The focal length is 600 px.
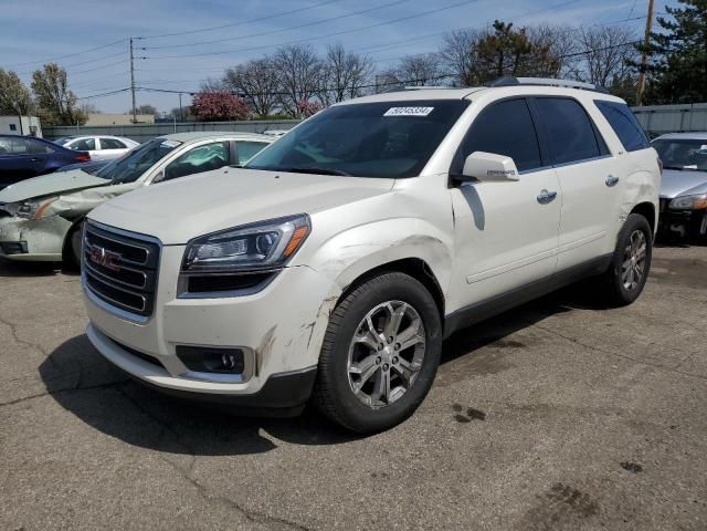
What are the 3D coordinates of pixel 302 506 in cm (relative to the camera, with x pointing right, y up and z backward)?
(-22, -103, -257)

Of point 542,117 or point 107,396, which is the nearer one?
point 107,396

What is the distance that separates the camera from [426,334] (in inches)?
129

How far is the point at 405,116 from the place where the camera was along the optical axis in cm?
383

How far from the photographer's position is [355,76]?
215 ft

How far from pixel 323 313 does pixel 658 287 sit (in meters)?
4.85

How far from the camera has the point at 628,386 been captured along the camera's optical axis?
3740 millimetres

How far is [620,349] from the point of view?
4.40 meters

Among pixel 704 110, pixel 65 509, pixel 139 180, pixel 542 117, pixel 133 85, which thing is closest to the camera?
pixel 65 509

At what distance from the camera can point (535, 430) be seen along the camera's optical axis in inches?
126

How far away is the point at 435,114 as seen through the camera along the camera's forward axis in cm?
372

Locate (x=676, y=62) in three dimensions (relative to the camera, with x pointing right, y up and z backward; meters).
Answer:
(15.80, 9.91, -29.31)

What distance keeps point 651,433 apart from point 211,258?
2.44m

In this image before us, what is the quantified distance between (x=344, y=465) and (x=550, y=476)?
3.17ft

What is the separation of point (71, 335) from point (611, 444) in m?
3.86

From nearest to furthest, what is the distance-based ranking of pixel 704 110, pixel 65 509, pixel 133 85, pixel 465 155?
pixel 65 509, pixel 465 155, pixel 704 110, pixel 133 85

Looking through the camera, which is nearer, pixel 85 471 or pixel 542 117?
pixel 85 471

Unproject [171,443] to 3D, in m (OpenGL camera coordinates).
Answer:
(-0.93, -0.91, -3.06)

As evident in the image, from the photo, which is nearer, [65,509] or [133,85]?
[65,509]

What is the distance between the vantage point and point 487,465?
113 inches

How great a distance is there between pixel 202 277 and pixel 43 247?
4567mm

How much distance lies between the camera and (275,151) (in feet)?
14.2

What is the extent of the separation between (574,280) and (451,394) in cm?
162
